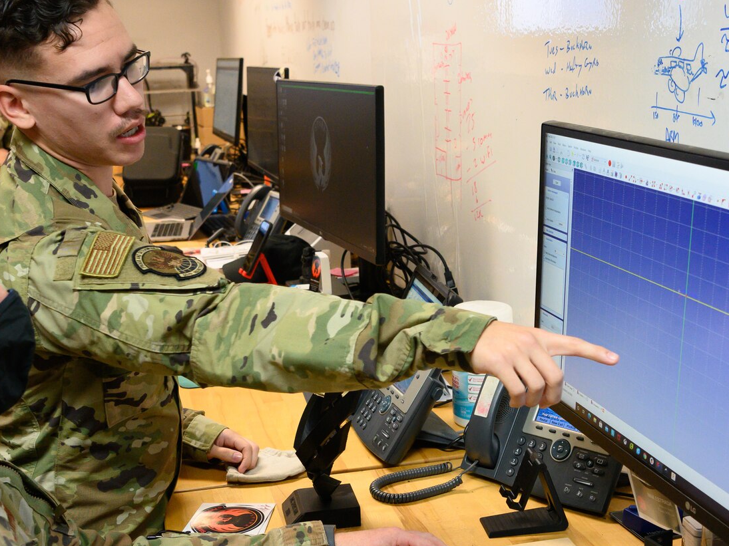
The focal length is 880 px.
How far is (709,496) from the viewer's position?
89 cm

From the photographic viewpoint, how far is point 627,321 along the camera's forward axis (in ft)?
3.34

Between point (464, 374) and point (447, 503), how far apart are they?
0.36m

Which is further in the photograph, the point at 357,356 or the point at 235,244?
the point at 235,244

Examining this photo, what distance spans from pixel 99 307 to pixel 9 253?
0.18 meters

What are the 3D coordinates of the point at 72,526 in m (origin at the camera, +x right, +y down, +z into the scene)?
(-0.38, 0.33, 1.11)

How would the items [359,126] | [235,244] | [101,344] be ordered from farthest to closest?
[235,244], [359,126], [101,344]

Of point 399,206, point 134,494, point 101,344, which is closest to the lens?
point 101,344

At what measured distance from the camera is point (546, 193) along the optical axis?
3.86ft

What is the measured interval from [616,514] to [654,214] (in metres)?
0.54

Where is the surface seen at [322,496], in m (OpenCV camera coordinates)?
(-0.06, 0.34, 1.33)

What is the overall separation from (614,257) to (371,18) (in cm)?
189

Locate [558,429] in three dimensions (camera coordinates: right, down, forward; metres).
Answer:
(0.29, 0.24, 1.33)

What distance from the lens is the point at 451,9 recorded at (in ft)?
6.87

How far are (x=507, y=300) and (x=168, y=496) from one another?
841mm

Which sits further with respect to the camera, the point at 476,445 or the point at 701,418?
the point at 476,445

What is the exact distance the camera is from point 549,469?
4.33ft

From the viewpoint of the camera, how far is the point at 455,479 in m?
1.42

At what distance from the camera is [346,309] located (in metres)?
1.01

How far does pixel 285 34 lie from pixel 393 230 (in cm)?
187

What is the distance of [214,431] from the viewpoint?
157 cm

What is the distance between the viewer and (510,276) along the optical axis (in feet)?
6.13
